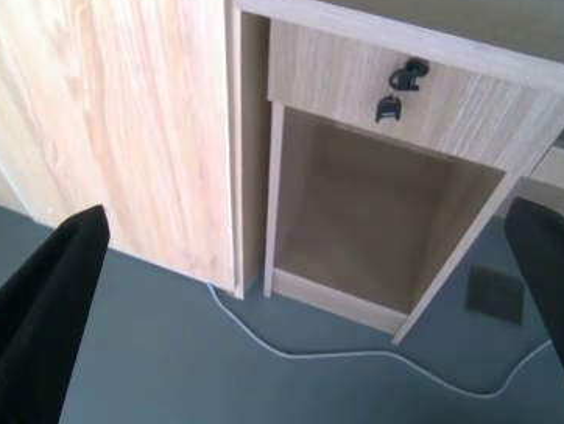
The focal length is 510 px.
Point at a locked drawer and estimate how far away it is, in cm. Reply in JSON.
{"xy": [477, 117], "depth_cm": 48.7}
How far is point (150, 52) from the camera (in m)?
0.53
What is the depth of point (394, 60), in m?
0.46
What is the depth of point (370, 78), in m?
0.49
